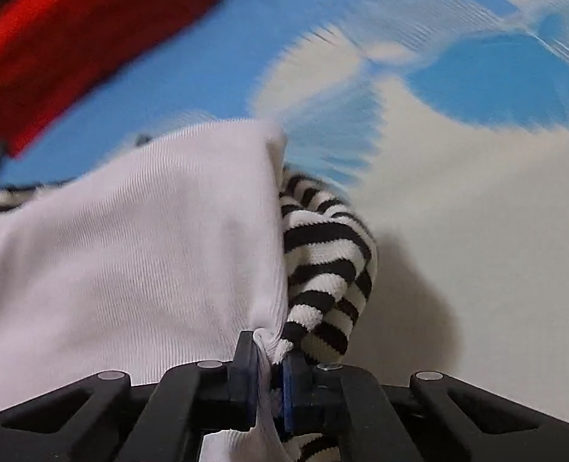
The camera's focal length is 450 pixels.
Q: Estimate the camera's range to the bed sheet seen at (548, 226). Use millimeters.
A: 234
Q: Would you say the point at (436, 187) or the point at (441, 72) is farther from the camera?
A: point at (441, 72)
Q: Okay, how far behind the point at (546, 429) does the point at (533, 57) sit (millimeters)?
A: 252
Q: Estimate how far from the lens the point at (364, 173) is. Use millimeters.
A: 334
